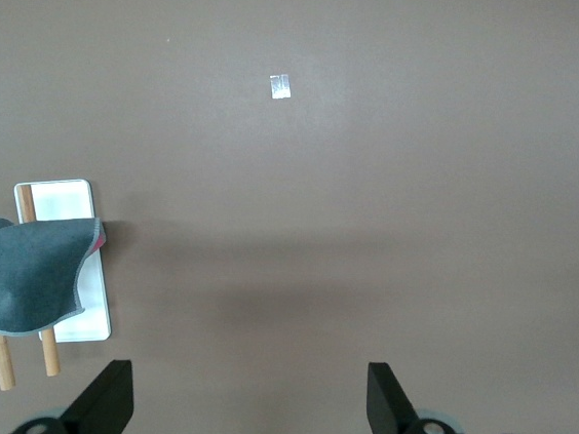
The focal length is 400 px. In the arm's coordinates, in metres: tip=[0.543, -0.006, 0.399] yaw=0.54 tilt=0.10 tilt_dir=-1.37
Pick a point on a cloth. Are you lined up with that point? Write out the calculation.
Cloth: pixel (22, 268)
Where the gripper would land: (279, 210)
Offset right in the picture ~ -0.284 m
Offset up in the picture ~ -0.038 m
Picture right, in the arm's axes = (cos(yaw), sin(yaw)) = (cos(0.54), sin(0.54)) = (0.858, 0.514)
Picture up, in the arm's axes = (-sin(yaw), cos(yaw)) = (-0.514, 0.858)
Move = offset right * picture right + offset up * picture up = -0.284 * (0.858, 0.514) + (-0.038) * (-0.514, 0.858) = (-0.224, -0.179) m
Target = tip + move = (0.543, -0.006) + (-0.224, -0.179) = (0.319, -0.185) m
Distance to move = sqrt((-0.224)**2 + (-0.179)**2) = 0.287 m
Lined up (within 0.02 m)? 0.287 >= 0.02, so no
